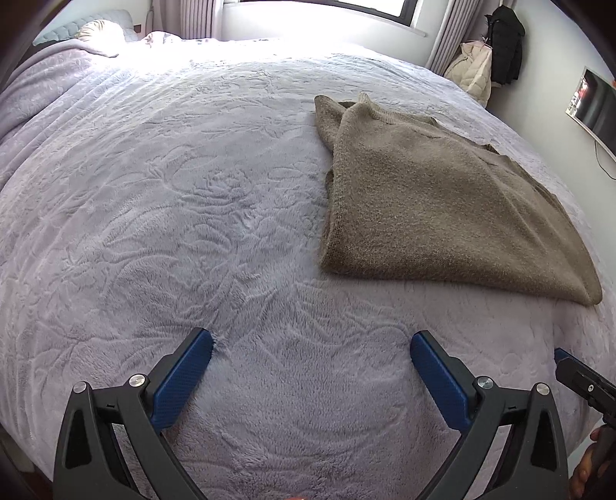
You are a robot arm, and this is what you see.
Q: Give the depth of the surface at (231, 80) relative to the camera. Answer in centimeters. A rough figure will do.
A: 30 centimetres
Q: What distance is there between the surface at (274, 90) and the surface at (231, 80), in centimeters? A rough figure will do.
A: 10 centimetres
Q: depth of the surface at (348, 447)
Answer in centimeters. A rough figure will do.
A: 7 centimetres
Q: Given the surface at (377, 292) and the surface at (274, 90), return the one farther from the camera.
A: the surface at (274, 90)
Q: If I drew a straight line from the surface at (307, 323) to the surface at (377, 292), how long would it be, in centimeters? A rough figure will do.
A: 4 centimetres
Q: Distance between the surface at (439, 82) and the surface at (287, 302) please
Answer in centimeters. A rough figure will do.
A: 106 centimetres
